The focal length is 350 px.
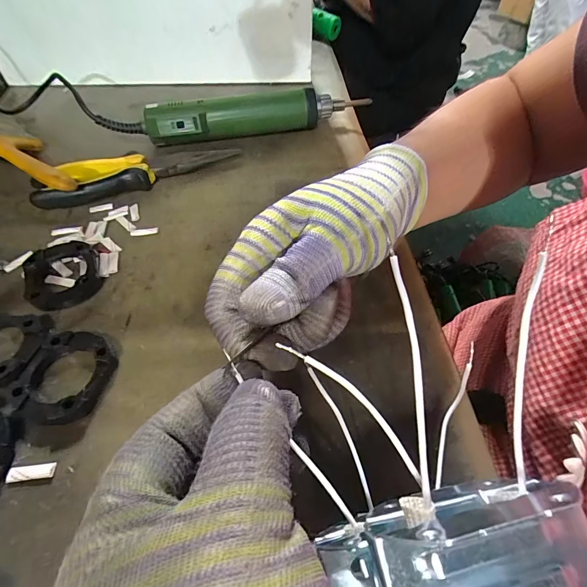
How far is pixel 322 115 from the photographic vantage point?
40.1cm

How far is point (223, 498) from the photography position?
0.284 ft

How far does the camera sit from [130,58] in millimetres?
472

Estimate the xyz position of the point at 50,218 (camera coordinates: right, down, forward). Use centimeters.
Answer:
(-21.8, -6.8, 31.5)

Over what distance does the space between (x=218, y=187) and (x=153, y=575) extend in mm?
313

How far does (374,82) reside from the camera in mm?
857

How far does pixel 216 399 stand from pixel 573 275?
0.19 m

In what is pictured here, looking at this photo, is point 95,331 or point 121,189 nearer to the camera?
point 95,331

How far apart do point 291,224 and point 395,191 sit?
2.45 inches

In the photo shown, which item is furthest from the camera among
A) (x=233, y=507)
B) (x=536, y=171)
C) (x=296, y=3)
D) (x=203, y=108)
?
(x=296, y=3)

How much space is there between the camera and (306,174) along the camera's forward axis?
357 mm

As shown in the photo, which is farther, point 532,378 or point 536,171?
point 536,171

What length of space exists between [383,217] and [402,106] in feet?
3.14

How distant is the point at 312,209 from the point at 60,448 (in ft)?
0.63

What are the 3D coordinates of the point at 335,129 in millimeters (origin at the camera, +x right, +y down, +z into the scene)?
(49, -189, 406)

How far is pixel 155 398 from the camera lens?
0.708 ft

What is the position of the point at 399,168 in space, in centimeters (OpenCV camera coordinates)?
(6.0, -7.1, 19.8)

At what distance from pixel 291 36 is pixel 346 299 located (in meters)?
0.42

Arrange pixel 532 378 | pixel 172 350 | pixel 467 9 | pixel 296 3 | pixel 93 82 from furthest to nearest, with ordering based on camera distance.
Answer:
pixel 467 9 → pixel 93 82 → pixel 296 3 → pixel 172 350 → pixel 532 378

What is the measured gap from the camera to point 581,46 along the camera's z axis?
22.4 cm

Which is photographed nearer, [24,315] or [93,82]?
[24,315]

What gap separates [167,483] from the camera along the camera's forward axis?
0.380ft

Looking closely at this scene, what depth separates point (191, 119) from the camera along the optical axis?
0.36m
